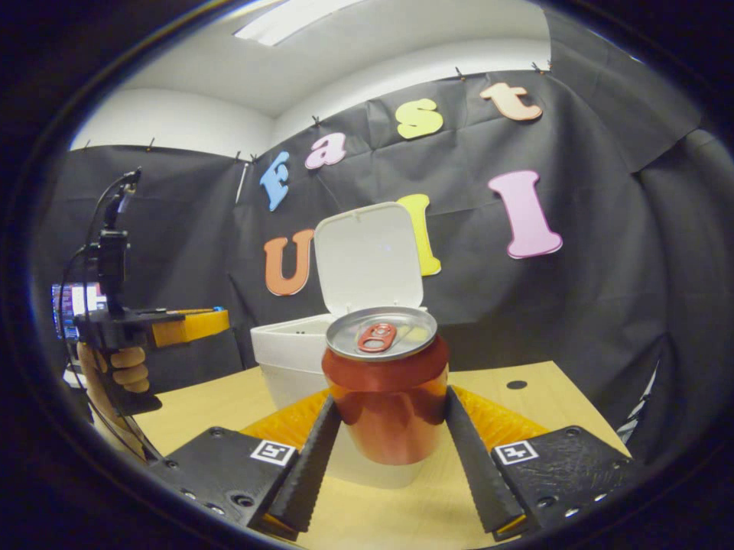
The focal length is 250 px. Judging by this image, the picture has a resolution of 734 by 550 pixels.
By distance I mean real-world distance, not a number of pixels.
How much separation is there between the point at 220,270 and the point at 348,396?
4.295 feet

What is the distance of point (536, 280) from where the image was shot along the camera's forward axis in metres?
0.559

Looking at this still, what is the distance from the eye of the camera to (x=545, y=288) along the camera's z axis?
54.6 centimetres

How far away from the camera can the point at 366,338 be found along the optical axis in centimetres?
10.7

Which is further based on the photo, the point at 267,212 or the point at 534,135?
the point at 267,212

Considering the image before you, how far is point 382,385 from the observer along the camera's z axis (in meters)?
0.091

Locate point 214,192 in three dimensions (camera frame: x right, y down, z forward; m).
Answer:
(-0.898, -0.538, 1.144)

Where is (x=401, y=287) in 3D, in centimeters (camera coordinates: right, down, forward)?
(5.4, 2.2, 37.9)

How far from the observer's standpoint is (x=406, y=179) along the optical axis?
31.49 inches

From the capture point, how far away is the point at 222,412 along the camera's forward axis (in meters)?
0.483

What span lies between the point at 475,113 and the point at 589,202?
545 mm

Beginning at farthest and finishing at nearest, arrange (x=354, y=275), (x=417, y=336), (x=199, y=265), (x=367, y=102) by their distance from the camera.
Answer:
(x=199, y=265) > (x=367, y=102) > (x=354, y=275) > (x=417, y=336)

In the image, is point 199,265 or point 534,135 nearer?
point 534,135

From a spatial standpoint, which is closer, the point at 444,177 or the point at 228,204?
the point at 444,177

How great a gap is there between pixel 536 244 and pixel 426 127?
0.642 metres

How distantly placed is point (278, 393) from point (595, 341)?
0.793 m

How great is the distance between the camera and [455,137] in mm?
710

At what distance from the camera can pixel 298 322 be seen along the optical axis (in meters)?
0.376

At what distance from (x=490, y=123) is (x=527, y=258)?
1.853 ft

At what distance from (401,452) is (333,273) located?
0.369 m

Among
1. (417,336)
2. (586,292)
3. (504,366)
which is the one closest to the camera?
(417,336)

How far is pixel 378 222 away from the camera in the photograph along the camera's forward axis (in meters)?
0.389

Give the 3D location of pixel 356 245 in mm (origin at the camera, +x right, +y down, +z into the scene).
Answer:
(-18, -57, 415)
